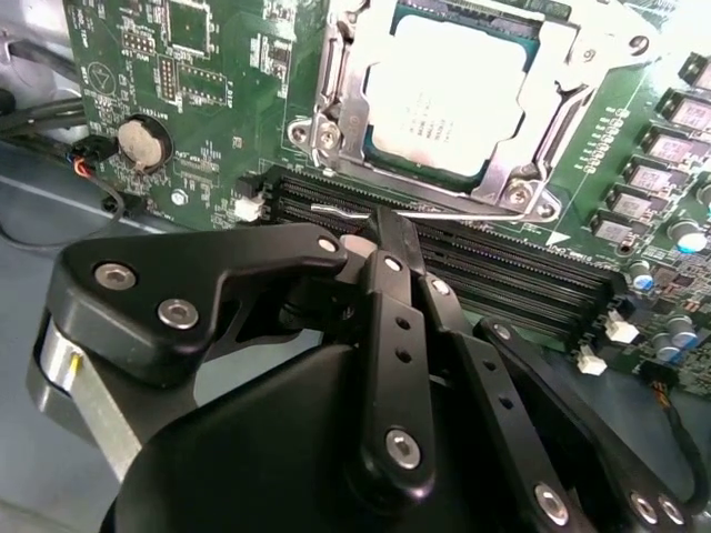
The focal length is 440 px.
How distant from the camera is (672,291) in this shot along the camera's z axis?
6.45 inches

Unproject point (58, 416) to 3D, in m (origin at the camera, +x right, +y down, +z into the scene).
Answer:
(-0.055, 0.029, 0.081)

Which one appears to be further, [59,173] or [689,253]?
[59,173]

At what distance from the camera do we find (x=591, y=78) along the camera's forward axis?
128mm

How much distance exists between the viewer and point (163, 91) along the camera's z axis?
171 millimetres

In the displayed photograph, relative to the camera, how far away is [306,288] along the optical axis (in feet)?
0.362

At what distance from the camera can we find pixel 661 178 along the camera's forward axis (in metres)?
0.136

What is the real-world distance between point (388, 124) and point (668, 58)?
0.082 metres

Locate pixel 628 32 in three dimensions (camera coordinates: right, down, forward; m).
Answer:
(0.076, -0.064, 0.121)

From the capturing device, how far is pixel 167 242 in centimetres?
8.8

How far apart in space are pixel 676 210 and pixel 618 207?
0.83 inches

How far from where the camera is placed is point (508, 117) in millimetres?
137

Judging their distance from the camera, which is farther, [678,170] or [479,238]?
[479,238]

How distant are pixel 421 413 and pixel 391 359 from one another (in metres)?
0.013

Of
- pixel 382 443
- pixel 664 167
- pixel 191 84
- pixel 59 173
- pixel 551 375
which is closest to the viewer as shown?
pixel 382 443

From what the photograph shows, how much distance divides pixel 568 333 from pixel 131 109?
20.5cm

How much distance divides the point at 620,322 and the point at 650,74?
84 mm

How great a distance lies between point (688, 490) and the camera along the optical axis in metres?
0.153

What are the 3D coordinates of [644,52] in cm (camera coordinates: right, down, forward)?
(8.2, -5.9, 12.3)

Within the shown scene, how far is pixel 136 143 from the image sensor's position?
0.597ft

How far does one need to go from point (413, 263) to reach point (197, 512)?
9.6 centimetres

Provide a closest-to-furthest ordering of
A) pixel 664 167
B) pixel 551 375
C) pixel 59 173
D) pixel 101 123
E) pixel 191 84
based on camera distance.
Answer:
1. pixel 551 375
2. pixel 664 167
3. pixel 191 84
4. pixel 101 123
5. pixel 59 173

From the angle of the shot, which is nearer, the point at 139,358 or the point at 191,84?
the point at 139,358
